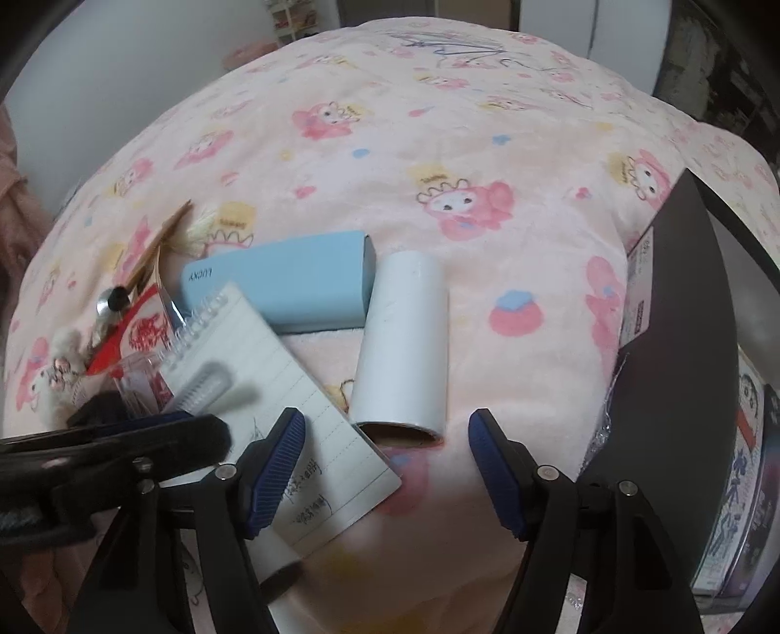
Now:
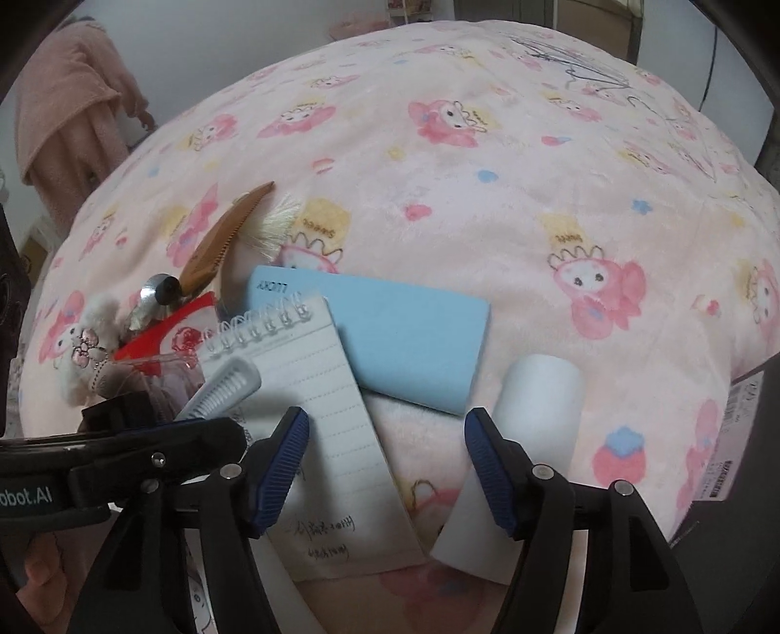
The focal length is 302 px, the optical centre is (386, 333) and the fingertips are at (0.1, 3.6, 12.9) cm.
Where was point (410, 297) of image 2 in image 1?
[303, 244]
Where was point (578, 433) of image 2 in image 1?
[457, 299]
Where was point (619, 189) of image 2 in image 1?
[480, 132]
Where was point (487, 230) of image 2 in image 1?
[361, 189]
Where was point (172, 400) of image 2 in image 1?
[141, 397]
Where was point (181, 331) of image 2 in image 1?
[134, 325]
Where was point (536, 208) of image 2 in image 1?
[403, 164]
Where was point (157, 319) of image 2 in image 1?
[113, 325]
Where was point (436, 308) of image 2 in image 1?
[323, 246]
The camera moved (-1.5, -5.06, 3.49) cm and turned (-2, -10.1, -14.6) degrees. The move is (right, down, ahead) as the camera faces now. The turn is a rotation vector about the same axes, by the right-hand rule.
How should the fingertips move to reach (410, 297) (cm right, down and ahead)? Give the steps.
Same point in image 1: (303, 244)
Lens distortion: too large to triangulate
Estimated depth: about 14.1 cm
Right of the camera = (x - centre x) * depth / focal length = (410 - 386) * 14.1 / 302 = 1.1 cm
Down from the camera = (y - centre y) * depth / focal length = (297 - 333) * 14.1 / 302 = -1.7 cm
From the fingertips = (right, down, depth) - fingertips = (1.1, -1.7, 14.1) - (0.1, 3.6, 12.9) = (1.0, -5.3, 1.2) cm
Between the fingers? no
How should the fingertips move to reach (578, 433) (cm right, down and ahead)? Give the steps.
Same point in image 1: (457, 299)
Lens distortion: too large to triangulate
Estimated depth: about 11.3 cm
Right of the camera: about 8.9 cm
Down from the camera: about 4.6 cm
From the fingertips = (right, down, depth) - fingertips = (8.9, 4.6, 11.3) - (0.1, 3.6, 12.9) = (8.8, 1.0, -1.6) cm
Between the fingers? no
